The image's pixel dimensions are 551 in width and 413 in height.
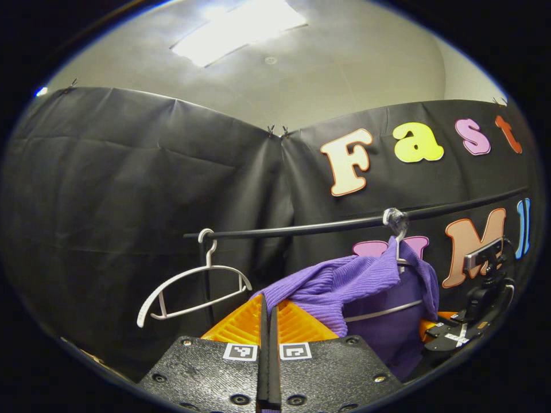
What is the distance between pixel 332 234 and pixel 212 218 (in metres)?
0.486

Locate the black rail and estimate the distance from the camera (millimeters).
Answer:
(361,221), 262 millimeters

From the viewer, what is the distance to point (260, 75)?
5.123ft

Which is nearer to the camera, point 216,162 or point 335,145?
point 216,162

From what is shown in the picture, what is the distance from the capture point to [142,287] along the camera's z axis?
380mm

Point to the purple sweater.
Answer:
[356, 287]

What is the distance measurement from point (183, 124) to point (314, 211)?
720mm

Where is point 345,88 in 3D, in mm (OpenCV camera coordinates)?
(707, -1326, 1366)

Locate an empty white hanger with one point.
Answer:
(192, 287)

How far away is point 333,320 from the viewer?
102 mm

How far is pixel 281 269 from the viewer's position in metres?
0.775

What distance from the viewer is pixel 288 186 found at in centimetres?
98.2

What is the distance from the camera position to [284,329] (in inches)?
3.38

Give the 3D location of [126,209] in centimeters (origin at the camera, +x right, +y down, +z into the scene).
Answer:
(-43.0, 0.8, 40.4)

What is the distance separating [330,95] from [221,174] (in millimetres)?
1555

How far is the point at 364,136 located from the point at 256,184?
57.4cm

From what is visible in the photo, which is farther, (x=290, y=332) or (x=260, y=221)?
(x=260, y=221)

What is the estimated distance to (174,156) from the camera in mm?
559

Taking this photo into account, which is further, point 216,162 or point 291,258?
point 291,258

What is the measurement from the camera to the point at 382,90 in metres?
1.093
